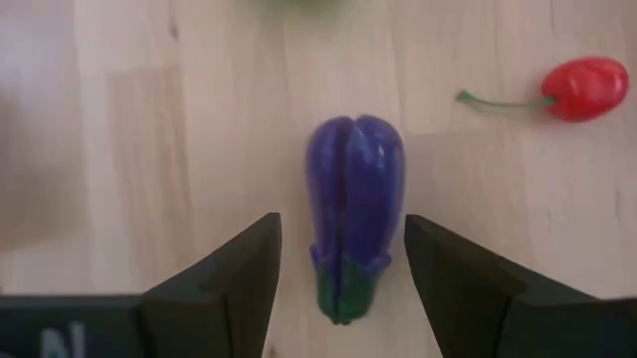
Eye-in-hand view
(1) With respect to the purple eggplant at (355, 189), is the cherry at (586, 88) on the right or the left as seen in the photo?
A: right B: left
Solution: A
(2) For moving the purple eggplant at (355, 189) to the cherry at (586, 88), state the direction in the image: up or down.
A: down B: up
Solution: B
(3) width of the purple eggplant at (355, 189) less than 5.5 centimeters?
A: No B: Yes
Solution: B
